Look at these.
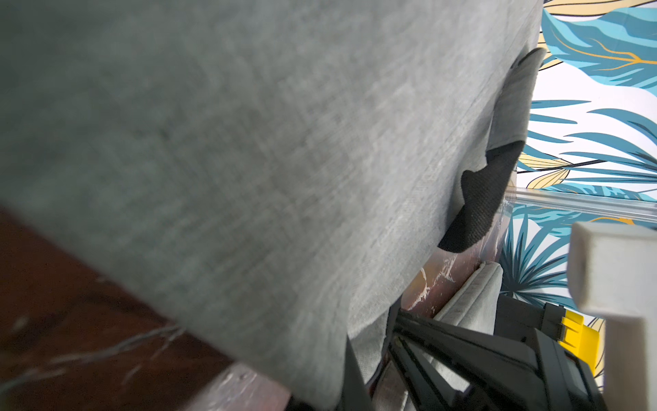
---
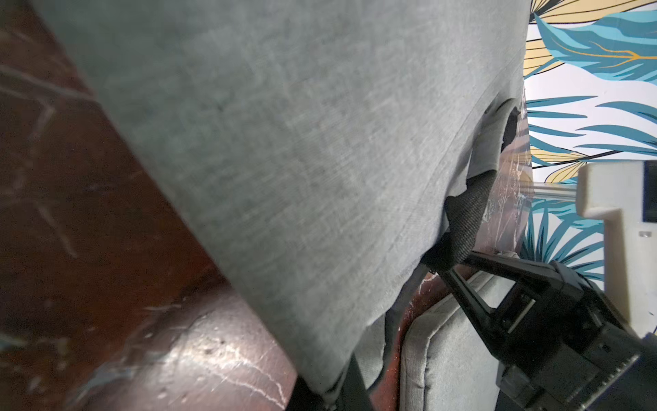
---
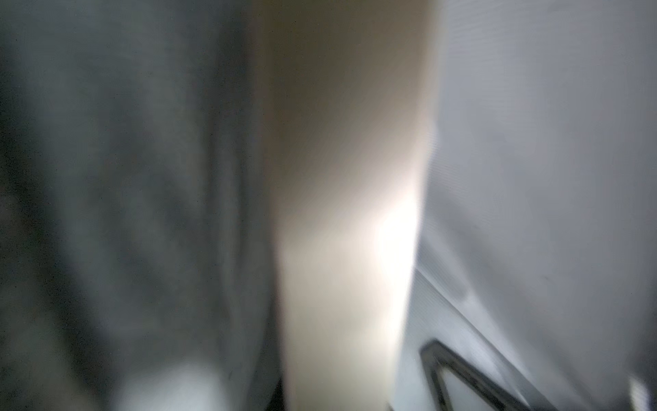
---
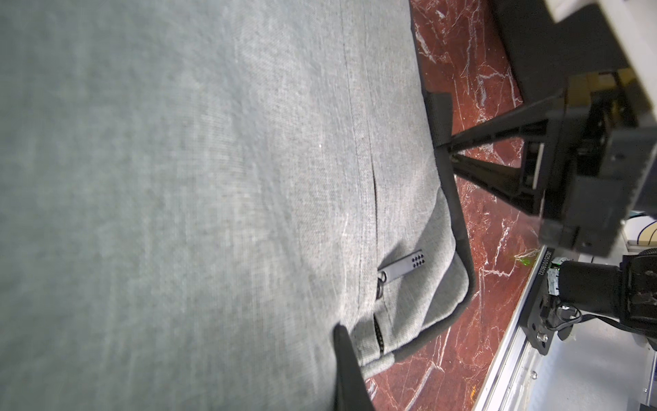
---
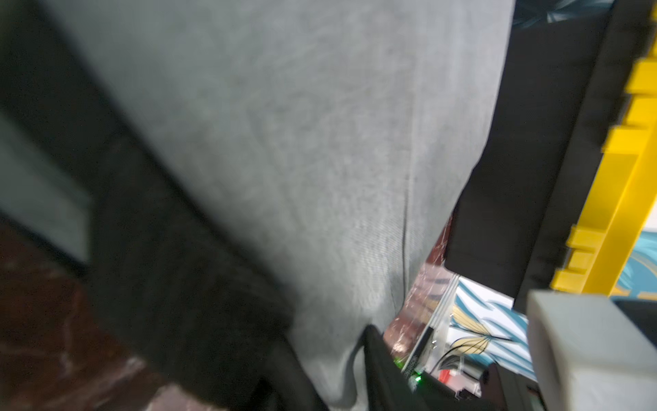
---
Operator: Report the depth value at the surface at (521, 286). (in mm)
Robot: approximately 314 millimeters
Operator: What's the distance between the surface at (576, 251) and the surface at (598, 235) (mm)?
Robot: approximately 25 millimeters
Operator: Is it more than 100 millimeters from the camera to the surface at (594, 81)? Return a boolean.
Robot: true
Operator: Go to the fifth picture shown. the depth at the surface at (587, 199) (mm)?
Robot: approximately 256 millimeters
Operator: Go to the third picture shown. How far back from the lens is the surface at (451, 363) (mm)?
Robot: approximately 143 millimeters
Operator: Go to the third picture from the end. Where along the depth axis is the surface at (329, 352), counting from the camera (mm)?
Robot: approximately 76 millimeters
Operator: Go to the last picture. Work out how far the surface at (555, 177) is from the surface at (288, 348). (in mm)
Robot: approximately 357 millimeters
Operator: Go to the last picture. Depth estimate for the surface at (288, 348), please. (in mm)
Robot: approximately 61 millimeters
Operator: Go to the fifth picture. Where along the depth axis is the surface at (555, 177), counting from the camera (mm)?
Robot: approximately 272 millimeters
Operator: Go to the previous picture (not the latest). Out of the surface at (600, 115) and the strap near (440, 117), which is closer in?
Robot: the surface at (600, 115)
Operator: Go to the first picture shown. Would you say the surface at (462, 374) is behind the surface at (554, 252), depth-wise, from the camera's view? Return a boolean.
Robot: false
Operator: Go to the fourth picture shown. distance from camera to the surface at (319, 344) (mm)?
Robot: approximately 69 millimeters
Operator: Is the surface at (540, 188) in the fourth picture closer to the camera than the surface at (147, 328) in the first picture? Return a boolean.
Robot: false
